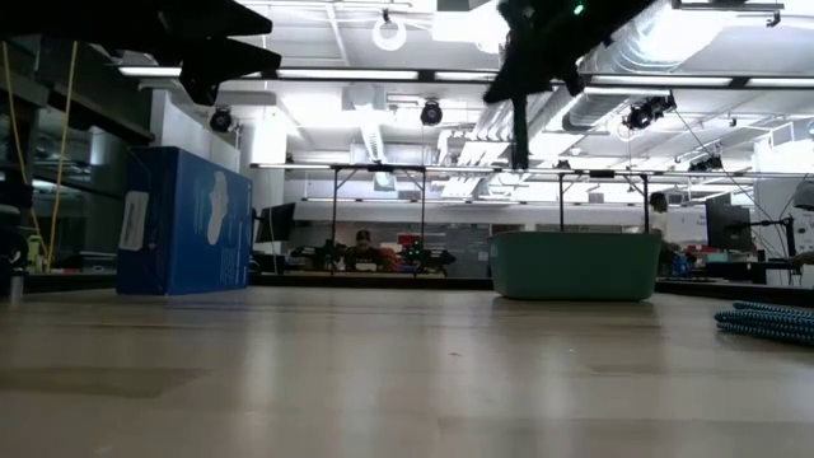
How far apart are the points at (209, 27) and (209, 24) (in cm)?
0.2
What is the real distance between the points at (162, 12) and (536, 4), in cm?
36.3
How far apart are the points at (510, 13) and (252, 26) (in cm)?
23.6
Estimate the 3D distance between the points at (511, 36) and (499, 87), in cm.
9.8
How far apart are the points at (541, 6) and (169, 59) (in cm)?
37.5
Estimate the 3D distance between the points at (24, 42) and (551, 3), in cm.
48.9
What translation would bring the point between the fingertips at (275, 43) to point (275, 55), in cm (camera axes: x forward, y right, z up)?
2.0, -0.6, -0.2
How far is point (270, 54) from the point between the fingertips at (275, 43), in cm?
2.3
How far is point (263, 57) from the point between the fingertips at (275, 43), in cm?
2.5
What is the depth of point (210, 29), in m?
0.339
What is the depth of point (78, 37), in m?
0.360
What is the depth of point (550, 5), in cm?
43.6
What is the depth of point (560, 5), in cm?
43.7
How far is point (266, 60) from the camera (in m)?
0.402
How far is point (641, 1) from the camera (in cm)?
40.0
